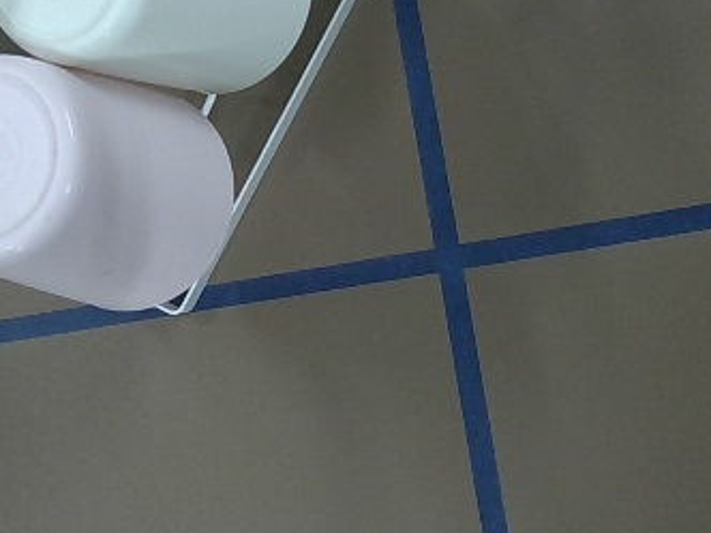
**How far away does the surface at [210, 435] sit from the point where this was shot, in inches? Answer in a sentence.**
It's 16 in away.

**What's the distance from my viewpoint to the surface at [619, 384], in inches? Answer in a sentence.**
It's about 15 in away.

**The surface at [101, 225] or the surface at [292, 454]: which one is farther away from the camera? Tell me briefly.**
The surface at [292, 454], I'd say.

**How far from the camera would you say the surface at [686, 437] is, in inches? Tell me briefly.**
Somewhere near 15 in.

**How far do you reckon the surface at [592, 275] is from the surface at [101, 225], in inches? Tell me briefly.**
About 8 in.

